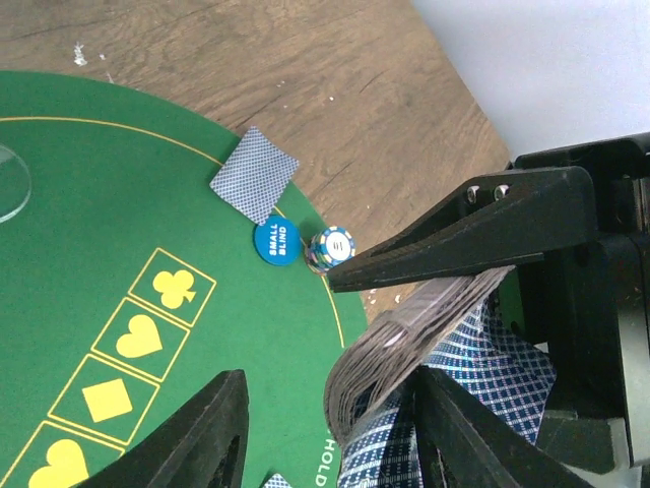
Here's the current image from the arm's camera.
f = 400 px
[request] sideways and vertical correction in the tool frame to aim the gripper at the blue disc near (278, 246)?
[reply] It's 4.8 centimetres left and 8.6 centimetres down.
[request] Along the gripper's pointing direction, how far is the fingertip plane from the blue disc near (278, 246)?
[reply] Still 27.1 centimetres.
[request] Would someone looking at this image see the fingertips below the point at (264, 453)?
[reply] No.
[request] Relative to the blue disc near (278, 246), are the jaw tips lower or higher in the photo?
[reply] The jaw tips are lower in the photo.
